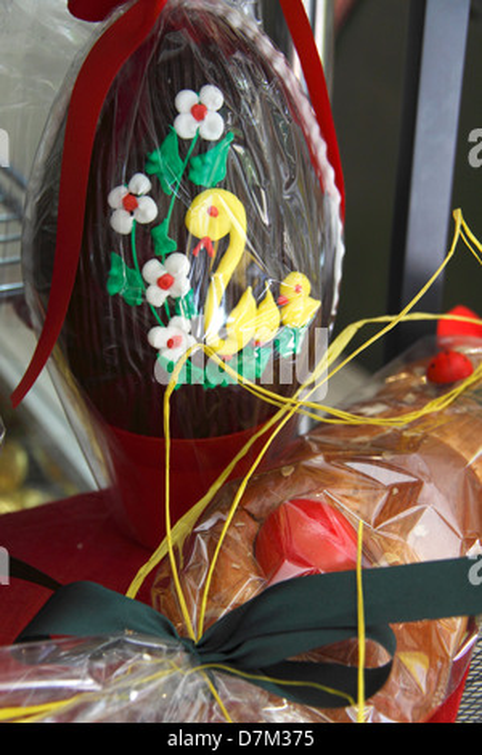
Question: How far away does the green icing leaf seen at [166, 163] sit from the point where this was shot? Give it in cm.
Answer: ~67.8 cm

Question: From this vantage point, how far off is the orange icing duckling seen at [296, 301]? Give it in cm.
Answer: ~71.6 cm

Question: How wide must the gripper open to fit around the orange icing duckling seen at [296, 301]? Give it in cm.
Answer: ~2.3 cm

